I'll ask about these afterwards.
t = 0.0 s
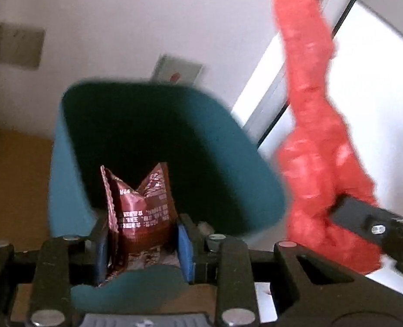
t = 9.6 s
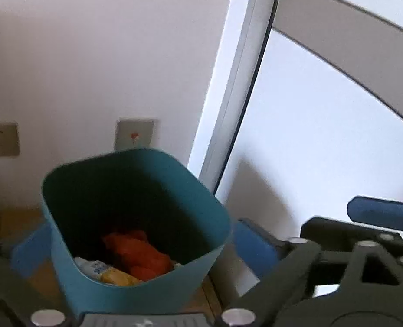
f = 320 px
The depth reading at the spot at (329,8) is 42.0 centimetres.
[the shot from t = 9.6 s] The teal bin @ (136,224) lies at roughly 60.7 centimetres from the camera.
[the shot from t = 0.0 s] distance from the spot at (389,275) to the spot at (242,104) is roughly 42.9 centimetres
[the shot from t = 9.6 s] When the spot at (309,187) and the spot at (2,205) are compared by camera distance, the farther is the spot at (2,205).
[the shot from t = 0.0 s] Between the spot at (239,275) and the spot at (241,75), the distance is 56.7 centimetres.
